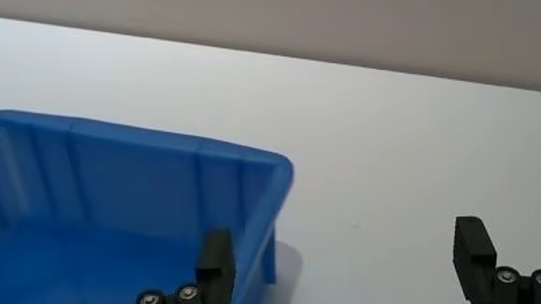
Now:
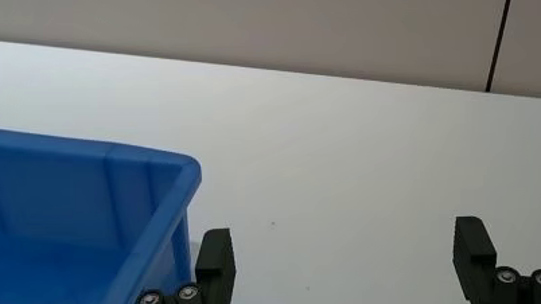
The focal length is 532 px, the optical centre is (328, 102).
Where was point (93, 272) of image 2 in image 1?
[177, 268]
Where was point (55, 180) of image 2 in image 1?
[144, 173]
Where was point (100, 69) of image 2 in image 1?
[172, 58]
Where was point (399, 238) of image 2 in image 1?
hidden
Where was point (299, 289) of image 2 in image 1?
[387, 299]
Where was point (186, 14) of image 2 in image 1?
[259, 5]
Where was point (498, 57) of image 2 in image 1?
out of view
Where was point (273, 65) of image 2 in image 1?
[345, 60]
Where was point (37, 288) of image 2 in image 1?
[123, 281]
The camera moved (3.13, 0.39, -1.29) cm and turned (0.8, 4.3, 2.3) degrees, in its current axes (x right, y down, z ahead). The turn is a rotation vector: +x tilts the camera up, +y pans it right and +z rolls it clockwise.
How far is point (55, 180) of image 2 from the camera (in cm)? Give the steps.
Same point in image 1: (144, 173)
Lens distortion: small
Without the rotation = (144, 173) rotated by (-0.8, -4.3, -2.3) degrees = (101, 191)
Disparity in x = 101 - 55 = 46 px
Pixels from centre = 101 - 328 = -227 px
Depth = (focal length × move right - pixels from centre × move ahead) / disparity = (532 × 3.13 - (-227) × (-1.29)) / 46 = (1665.16 - 292.83) / 46 = 1372.33 / 46 = 29.8 cm
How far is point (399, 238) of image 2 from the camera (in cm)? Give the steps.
Same point in image 1: hidden, so can't triangulate
Depth by eye ≈ 34.3 cm
